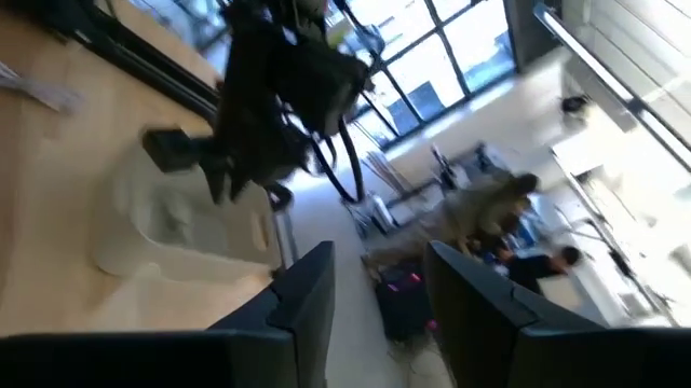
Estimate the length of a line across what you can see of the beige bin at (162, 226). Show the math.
True size ≈ 20.8 cm
Opposite edges: (95, 207), (273, 223)
Apparent size = √((273 - 95)² + (223 - 207)²) = 179 px
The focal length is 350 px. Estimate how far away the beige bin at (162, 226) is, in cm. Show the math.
Depth = focal length × true size / apparent size = 350 × 20.8 / 179 = 40.7 cm
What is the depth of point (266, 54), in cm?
31.0
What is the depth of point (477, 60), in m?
3.960
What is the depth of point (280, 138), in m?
0.336
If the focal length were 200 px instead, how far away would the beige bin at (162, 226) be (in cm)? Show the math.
Depth = focal length × true size / apparent size = 200 × 20.8 / 179 = 23.2 cm
